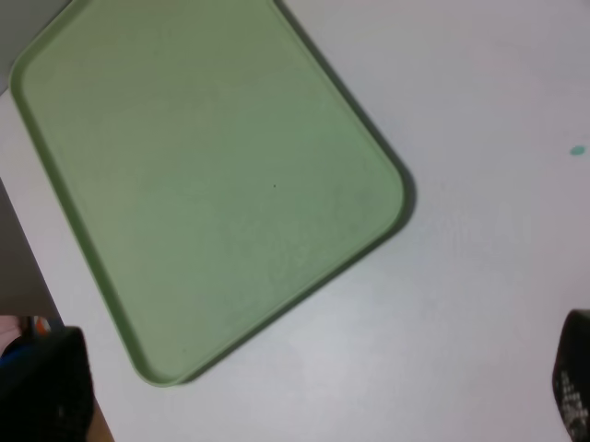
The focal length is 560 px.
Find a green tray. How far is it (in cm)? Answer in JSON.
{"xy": [219, 177], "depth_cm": 46.6}
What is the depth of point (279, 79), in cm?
45.7
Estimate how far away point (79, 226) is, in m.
0.515
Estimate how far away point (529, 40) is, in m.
0.388
